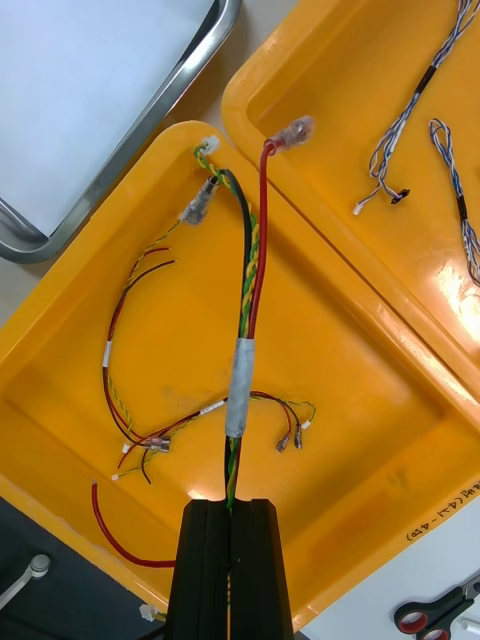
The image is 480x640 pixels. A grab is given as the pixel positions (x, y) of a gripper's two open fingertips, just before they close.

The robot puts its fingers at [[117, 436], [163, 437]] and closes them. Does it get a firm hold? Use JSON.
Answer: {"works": false, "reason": "finger_hits_object"}

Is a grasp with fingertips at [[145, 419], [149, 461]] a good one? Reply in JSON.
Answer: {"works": true}

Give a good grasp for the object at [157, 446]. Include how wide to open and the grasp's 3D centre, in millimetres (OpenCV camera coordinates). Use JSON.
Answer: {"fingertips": [[139, 451], [147, 422]], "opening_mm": 31, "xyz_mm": [-80, 108, 361]}

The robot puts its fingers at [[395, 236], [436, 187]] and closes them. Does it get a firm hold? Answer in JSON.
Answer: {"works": false, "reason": "misses"}

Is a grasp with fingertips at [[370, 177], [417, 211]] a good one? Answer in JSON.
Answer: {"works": false, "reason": "slips"}

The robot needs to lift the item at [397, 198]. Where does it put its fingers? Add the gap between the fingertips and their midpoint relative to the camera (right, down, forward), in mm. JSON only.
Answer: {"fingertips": [[369, 224], [416, 161]], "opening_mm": 56, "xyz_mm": [123, -96, 301]}

